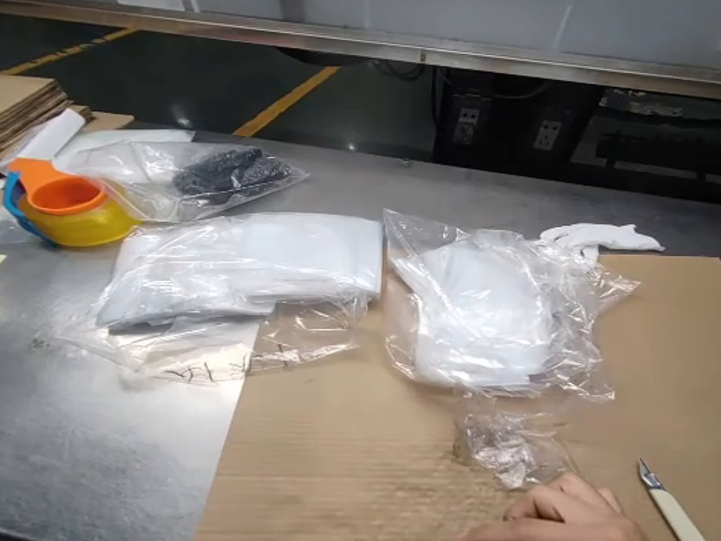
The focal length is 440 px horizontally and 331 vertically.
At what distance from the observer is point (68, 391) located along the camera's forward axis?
1.307ft

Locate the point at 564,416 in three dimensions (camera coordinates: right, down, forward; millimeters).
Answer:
(179, 169, 347)

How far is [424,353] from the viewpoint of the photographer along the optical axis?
1.265 ft

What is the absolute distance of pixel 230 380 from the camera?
1.301 feet

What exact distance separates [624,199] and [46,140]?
79.3cm

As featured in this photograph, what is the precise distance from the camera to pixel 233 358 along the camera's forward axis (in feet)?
1.337

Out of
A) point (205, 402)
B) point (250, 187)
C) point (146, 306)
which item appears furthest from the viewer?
point (250, 187)

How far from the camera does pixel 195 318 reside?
0.442m

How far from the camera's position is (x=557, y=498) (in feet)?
0.661

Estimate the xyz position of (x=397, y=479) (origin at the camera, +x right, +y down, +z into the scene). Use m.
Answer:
(0.028, 0.217, 0.310)

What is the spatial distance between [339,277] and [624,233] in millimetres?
375

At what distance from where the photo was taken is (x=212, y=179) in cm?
58.5

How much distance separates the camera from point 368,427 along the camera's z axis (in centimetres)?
34.4

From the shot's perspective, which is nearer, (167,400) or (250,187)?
(167,400)

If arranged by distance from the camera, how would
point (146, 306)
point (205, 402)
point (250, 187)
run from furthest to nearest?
point (250, 187) → point (146, 306) → point (205, 402)

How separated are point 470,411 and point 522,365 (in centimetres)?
8.8

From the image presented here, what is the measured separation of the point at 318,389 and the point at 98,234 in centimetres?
36.8

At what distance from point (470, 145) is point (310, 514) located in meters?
0.859

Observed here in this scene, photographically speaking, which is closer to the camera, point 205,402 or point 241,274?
point 205,402

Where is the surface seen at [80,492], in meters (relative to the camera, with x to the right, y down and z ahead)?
(-0.215, 0.226, 0.319)

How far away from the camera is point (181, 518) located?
0.973 ft

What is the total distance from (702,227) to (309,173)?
0.551 meters
